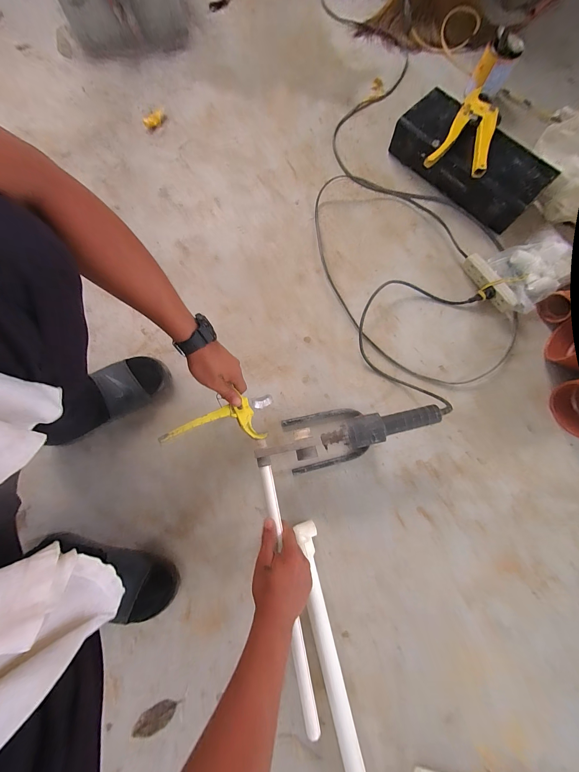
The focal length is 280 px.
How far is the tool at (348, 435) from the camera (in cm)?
50.7
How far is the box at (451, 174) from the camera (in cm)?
66.8
